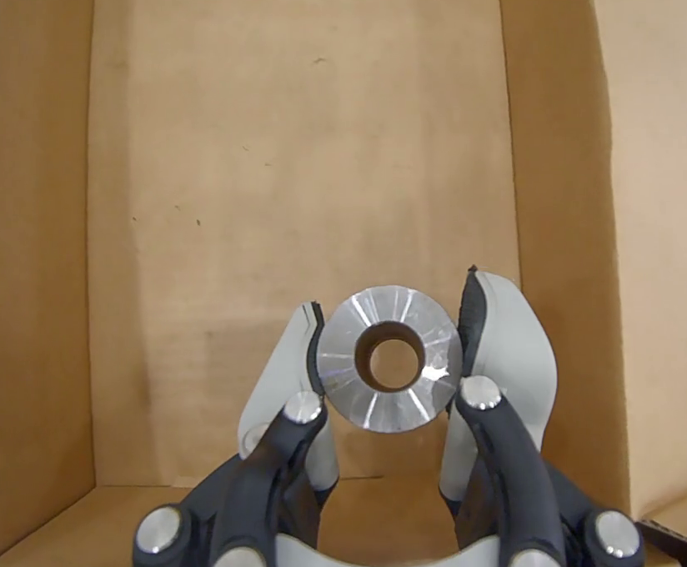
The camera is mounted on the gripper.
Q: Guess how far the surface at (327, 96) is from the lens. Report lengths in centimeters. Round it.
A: 20cm
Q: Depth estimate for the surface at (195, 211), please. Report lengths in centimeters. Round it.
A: 20cm
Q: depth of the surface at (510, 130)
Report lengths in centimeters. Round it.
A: 19cm
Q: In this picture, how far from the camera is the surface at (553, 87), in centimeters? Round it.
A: 16cm
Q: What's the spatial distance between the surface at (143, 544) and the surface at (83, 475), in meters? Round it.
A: 0.14m
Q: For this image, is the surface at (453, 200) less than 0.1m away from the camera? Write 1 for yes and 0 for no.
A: 0
